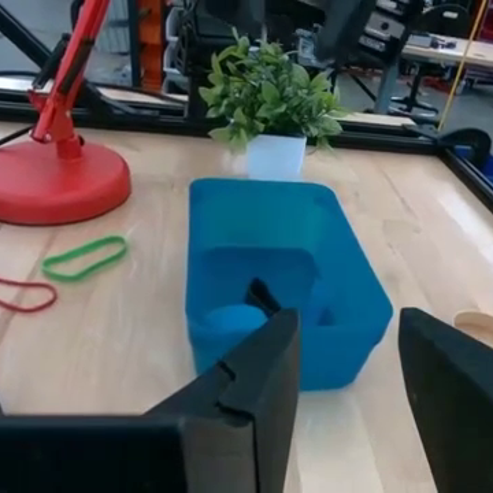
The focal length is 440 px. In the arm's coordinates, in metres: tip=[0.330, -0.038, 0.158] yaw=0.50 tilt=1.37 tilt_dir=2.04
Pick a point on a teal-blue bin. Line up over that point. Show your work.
Teal-blue bin: at (270, 228)
Going straight down, the gripper lands: below the picture
Error right in the picture ≈ -0.026 m
Error up in the picture ≈ 0.283 m
Picture right, in the arm's axes = (cos(yaw), sin(yaw)) = (cos(0.50), sin(0.50)) = (0.878, 0.479)
Picture up, in the arm's axes = (-sin(yaw), cos(yaw)) = (-0.479, 0.878)
Move = error right × picture right + error up × picture up = -0.026 × (0.878, 0.479) + 0.283 × (-0.479, 0.878) = (-0.158, 0.236) m
Target = tip + move = (0.330, -0.038) + (-0.158, 0.236) = (0.172, 0.198) m
Distance to move = √((-0.158)² + 0.236²) = 0.284 m
Already lined up (within 0.02 m)? 0.284 ≥ 0.02, so no
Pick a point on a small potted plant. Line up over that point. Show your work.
Small potted plant: at (277, 104)
Going straight down, the gripper lands: below the picture
Error right in the picture ≈ -0.034 m
Error up in the picture ≈ 0.382 m
Picture right, in the arm's axes = (cos(yaw), sin(yaw)) = (cos(0.50), sin(0.50)) = (0.878, 0.479)
Picture up, in the arm's axes = (-sin(yaw), cos(yaw)) = (-0.479, 0.878)
Move = error right × picture right + error up × picture up = -0.034 × (0.878, 0.479) + 0.382 × (-0.479, 0.878) = (-0.213, 0.319) m
Target = tip + move = (0.330, -0.038) + (-0.213, 0.319) = (0.117, 0.281) m
Distance to move = √((-0.213)² + 0.319²) = 0.384 m
Already lined up (within 0.02 m)? 0.384 ≥ 0.02, so no
